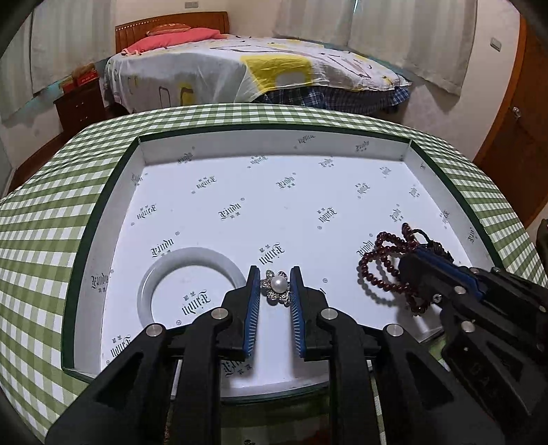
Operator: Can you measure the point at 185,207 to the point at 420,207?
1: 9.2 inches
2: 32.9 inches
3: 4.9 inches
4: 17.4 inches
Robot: 1: 9.2 inches
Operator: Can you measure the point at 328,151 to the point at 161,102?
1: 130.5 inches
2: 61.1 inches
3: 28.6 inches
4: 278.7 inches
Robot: 3: 28.6 inches
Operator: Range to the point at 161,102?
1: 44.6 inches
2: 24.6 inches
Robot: 2: 24.6 inches
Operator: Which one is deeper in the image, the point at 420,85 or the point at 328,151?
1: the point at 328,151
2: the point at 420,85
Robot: 2: the point at 420,85
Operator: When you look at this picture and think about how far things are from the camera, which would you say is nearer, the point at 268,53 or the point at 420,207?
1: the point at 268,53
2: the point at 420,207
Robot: 2: the point at 420,207
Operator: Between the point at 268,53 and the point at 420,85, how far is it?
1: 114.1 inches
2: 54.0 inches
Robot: 2: 54.0 inches
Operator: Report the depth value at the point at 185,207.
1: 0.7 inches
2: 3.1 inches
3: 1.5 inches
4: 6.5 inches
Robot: 4: 6.5 inches
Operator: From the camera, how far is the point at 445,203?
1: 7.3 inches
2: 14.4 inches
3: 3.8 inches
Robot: 1: 7.3 inches
